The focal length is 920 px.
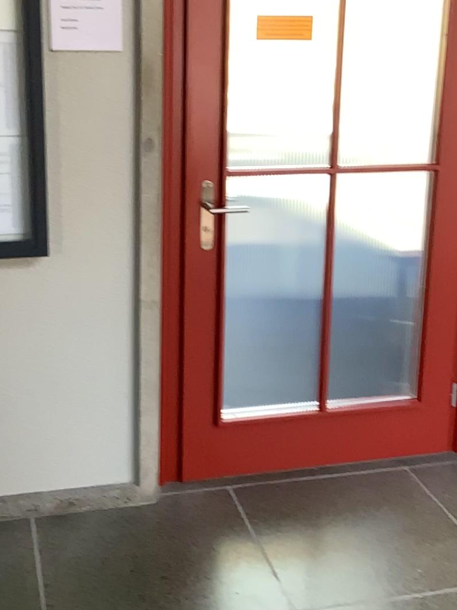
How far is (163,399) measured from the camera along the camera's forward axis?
3.11 m

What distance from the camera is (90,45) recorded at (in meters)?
2.68

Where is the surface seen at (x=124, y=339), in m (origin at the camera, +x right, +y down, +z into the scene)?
(-0.34, 0.11, 3.00)

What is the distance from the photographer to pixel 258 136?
2956 millimetres

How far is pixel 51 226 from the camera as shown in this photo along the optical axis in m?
2.82

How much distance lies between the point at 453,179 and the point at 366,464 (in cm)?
108

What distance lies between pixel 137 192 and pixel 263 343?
2.38ft

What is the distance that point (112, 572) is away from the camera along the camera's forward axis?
2775 millimetres

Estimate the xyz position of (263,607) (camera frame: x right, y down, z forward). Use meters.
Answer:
(0.10, 0.84, 2.65)

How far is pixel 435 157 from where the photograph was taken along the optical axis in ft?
10.6

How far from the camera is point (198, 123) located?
2.89m

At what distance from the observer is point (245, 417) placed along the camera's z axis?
3.26 meters

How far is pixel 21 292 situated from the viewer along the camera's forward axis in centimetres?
286

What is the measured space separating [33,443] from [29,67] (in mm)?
1208

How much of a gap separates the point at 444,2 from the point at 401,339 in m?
1.20

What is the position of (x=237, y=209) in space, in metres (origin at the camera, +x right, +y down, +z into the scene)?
(0.03, -0.31, 3.02)
